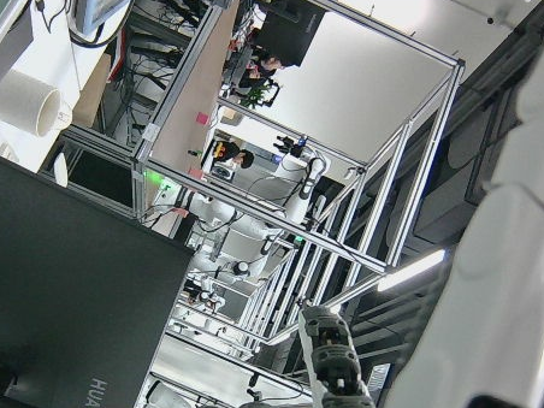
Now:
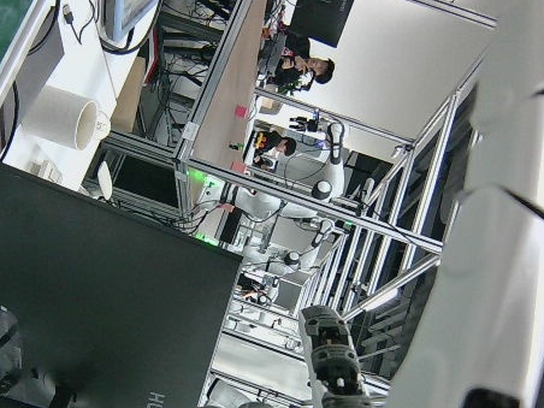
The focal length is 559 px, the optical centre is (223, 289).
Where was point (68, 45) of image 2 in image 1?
[37, 31]
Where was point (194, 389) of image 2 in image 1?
[137, 383]
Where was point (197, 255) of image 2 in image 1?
[152, 246]
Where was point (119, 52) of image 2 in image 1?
[87, 45]
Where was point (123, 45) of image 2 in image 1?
[92, 38]
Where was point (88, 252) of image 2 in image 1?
[43, 234]
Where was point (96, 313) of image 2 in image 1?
[46, 296]
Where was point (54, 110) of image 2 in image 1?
[18, 94]
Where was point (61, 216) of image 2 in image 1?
[20, 196]
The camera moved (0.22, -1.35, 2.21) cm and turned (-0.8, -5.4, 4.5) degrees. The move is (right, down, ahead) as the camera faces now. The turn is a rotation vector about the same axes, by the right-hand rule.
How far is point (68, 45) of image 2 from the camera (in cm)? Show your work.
Match in image 1: (37, 31)
Lens distortion: small
Corrected for the turn = (37, 31) rotated by (0.8, 5.4, -4.5) degrees = (74, 42)
Disparity in x = 74 - 68 = 6 px, too small to triangulate
Depth by eye: about 92.9 cm
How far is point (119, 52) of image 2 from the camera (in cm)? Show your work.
Match in image 1: (87, 45)
Lens distortion: small
Corrected for the turn = (87, 45) rotated by (0.8, 5.4, -4.5) degrees = (122, 50)
Disparity in x = 122 - 119 = 3 px, too small to triangulate
Depth by eye: about 111.9 cm
